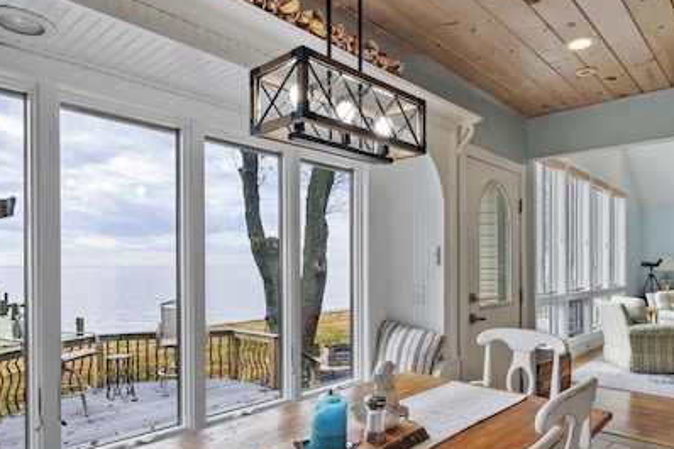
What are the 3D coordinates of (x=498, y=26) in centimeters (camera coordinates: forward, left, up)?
(263, -86, 103)

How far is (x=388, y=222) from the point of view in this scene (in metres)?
3.36

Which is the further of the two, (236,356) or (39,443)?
(236,356)

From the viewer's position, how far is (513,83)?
3460 mm

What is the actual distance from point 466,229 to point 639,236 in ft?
24.1

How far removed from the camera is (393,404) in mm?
1620

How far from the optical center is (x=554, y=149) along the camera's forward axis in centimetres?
407

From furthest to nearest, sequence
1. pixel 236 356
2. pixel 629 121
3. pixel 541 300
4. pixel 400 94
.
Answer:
pixel 541 300 > pixel 629 121 > pixel 236 356 > pixel 400 94

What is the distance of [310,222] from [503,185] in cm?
177

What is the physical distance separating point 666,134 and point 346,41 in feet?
9.06

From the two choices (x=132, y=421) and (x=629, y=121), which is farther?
(x=629, y=121)

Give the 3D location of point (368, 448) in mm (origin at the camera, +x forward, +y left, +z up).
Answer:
(1421, -96, -672)

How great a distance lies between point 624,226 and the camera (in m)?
8.34

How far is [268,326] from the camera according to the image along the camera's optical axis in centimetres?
265

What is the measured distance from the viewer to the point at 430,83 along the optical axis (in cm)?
318

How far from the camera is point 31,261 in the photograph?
1.84 m

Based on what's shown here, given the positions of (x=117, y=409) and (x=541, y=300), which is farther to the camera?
(x=541, y=300)

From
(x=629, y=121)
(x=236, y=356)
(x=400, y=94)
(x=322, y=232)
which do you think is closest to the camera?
(x=400, y=94)

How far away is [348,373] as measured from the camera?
311 centimetres

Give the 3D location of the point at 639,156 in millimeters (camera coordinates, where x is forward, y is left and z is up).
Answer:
(8017, -5023, 1107)

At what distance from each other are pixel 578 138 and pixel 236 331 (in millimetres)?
3124

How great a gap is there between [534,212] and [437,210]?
152 centimetres

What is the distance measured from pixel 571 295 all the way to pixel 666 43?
4.09 meters
